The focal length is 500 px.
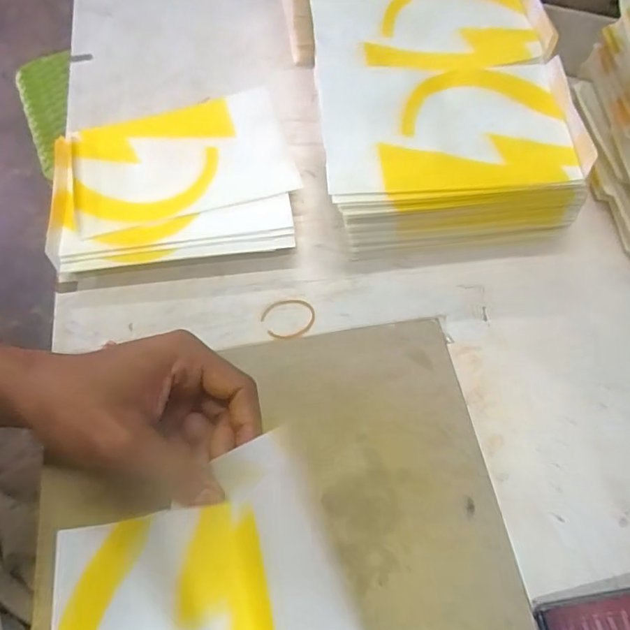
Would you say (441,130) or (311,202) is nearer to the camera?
(441,130)

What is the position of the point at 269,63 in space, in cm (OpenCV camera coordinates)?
(-4.6, -25.7, 51.3)

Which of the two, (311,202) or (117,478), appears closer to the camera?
(117,478)

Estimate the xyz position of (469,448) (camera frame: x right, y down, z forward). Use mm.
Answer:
(102, 88, 330)

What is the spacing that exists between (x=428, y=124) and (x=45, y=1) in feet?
6.266

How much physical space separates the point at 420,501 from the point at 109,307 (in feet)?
0.864

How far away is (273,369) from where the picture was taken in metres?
0.351

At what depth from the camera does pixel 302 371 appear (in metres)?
0.353

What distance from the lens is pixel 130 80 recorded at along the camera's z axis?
0.515 metres

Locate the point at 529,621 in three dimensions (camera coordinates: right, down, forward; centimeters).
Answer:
(12.3, 17.6, 28.8)

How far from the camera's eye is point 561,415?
13.67 inches

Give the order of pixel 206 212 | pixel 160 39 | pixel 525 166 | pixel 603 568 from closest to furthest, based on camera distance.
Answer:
pixel 603 568 → pixel 525 166 → pixel 206 212 → pixel 160 39

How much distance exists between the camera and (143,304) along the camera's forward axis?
15.17 inches

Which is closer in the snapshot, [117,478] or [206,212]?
[117,478]

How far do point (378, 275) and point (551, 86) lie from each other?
7.47 inches

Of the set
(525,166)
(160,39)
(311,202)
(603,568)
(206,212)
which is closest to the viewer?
(603,568)

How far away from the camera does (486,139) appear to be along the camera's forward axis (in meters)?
0.365

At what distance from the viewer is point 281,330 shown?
0.374 m

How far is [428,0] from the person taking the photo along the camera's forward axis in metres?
0.436

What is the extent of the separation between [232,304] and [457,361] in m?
0.173

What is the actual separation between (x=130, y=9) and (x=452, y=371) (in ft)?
1.724

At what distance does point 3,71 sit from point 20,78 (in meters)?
0.851

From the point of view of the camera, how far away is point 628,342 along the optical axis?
37.1 centimetres
